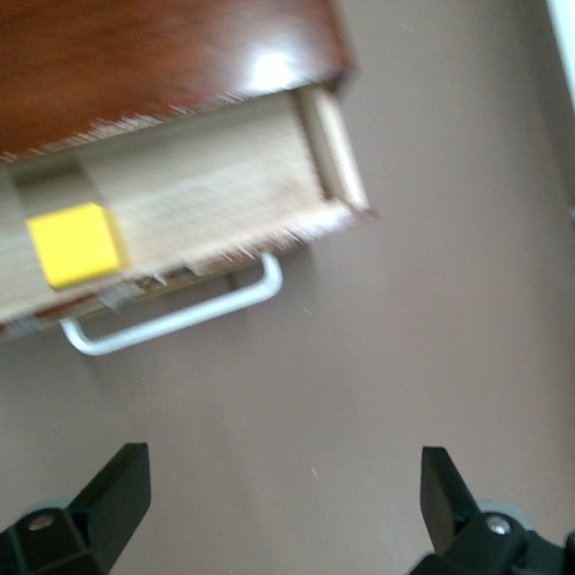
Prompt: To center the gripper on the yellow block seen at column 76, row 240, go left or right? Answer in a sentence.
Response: To bring the tool in line with the yellow block seen at column 76, row 240, nudge it left.

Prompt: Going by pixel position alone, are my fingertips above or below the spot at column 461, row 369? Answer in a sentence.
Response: In the picture, the fingertips are below the spot at column 461, row 369.

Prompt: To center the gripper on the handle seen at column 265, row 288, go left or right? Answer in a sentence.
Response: To bring the tool in line with the handle seen at column 265, row 288, nudge it left.

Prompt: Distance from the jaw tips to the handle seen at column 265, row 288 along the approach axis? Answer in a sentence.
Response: Looking down the gripper's axis, the fingertips are behind the handle seen at column 265, row 288 by 21.3 centimeters.

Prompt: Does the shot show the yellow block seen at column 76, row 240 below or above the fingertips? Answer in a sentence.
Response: In the shot, the yellow block seen at column 76, row 240 is above the fingertips.

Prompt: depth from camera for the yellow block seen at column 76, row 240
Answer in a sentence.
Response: In camera coordinates, the yellow block seen at column 76, row 240 has a depth of 32.3 centimeters.

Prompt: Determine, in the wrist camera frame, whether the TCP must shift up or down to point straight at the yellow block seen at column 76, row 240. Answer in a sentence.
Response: To face the yellow block seen at column 76, row 240 head-on, the arm should shift in its camera frame up.

